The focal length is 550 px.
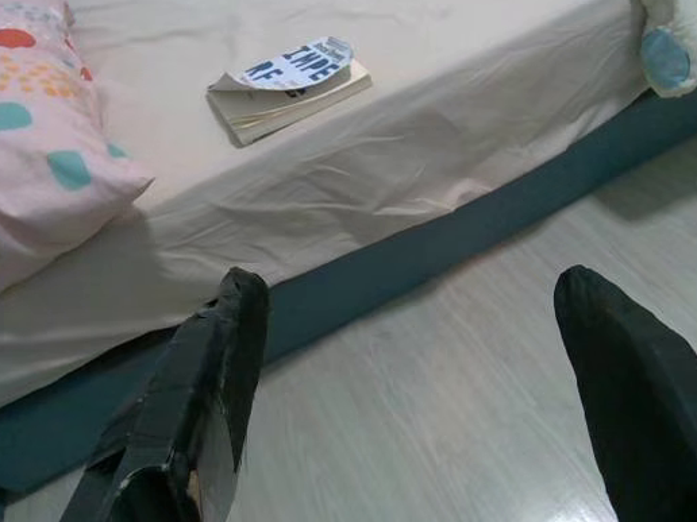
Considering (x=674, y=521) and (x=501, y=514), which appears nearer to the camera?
(x=674, y=521)

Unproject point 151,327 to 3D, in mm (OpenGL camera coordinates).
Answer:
(-284, -96, -811)

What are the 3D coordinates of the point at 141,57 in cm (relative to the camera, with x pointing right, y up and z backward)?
(-34.5, 34.0, -91.4)

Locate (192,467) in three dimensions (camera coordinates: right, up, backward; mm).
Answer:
(-18, -25, -67)

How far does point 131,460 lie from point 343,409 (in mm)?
890

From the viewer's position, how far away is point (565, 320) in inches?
4.11

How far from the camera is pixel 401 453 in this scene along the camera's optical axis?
0.85 meters

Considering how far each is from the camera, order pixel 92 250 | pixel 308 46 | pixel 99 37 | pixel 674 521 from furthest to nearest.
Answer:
pixel 99 37
pixel 308 46
pixel 92 250
pixel 674 521

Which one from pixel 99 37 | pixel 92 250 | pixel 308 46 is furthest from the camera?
pixel 99 37

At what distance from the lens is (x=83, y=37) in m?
1.01

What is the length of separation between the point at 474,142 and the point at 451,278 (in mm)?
301

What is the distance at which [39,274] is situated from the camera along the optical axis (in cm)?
68.8

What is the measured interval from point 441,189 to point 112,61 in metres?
0.59

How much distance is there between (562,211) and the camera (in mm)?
1088

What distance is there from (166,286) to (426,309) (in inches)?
18.26

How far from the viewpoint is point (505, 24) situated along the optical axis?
2.539 feet

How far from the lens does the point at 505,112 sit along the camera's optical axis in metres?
0.82

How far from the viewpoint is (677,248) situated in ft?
3.16

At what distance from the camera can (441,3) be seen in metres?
0.84

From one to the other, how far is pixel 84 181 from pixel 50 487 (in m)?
0.63

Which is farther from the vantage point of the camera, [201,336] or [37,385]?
[37,385]

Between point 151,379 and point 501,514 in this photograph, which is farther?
point 501,514

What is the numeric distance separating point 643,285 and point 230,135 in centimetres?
71.7
